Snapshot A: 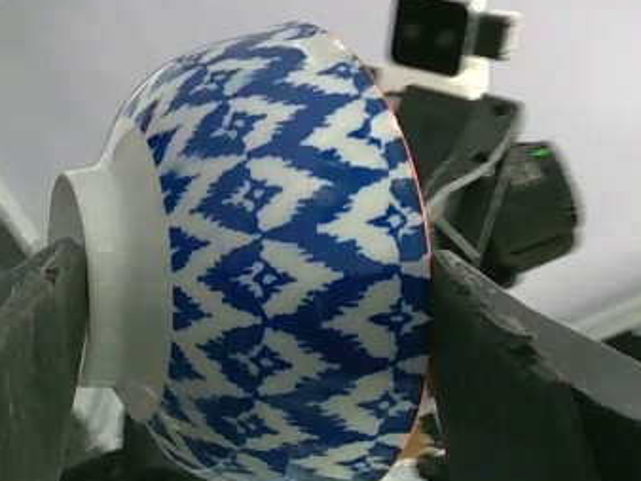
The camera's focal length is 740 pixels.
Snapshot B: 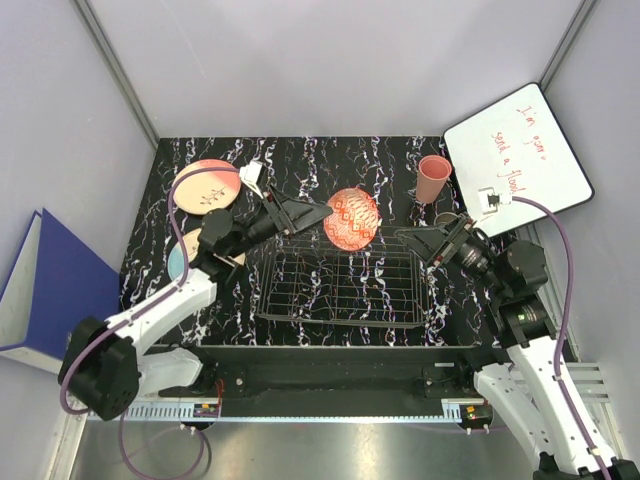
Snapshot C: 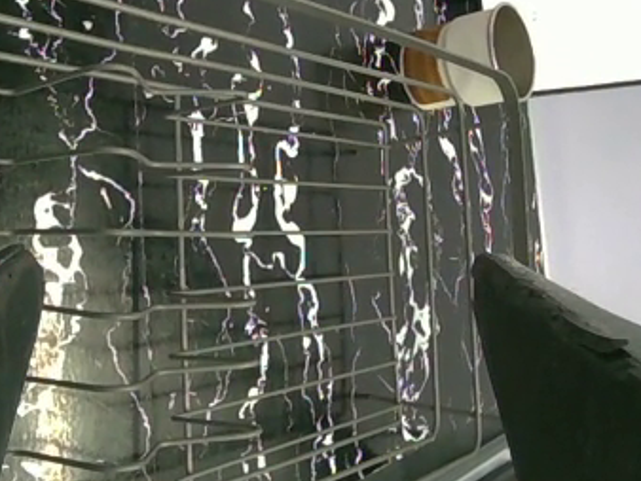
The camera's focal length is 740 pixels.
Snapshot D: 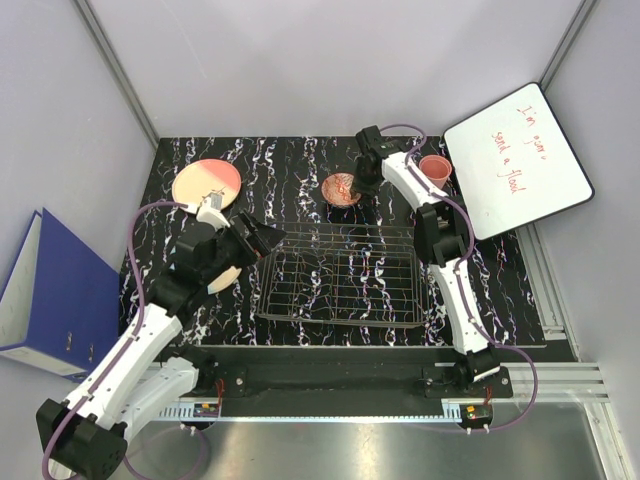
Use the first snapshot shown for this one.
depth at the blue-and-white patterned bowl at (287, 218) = 13.0 cm
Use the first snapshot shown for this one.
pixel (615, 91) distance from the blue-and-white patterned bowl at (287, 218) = 73.2 cm
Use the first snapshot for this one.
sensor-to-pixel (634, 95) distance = 77.7 cm
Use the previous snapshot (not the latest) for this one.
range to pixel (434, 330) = 61.2 cm
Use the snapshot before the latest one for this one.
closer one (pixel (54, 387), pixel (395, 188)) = Pixel (54, 387)
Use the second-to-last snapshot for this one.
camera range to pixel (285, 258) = 47.4 cm
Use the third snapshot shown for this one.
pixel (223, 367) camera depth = 42.7 cm
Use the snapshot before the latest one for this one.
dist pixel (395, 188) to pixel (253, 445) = 22.9 cm
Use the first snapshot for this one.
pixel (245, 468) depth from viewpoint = 14.9 cm
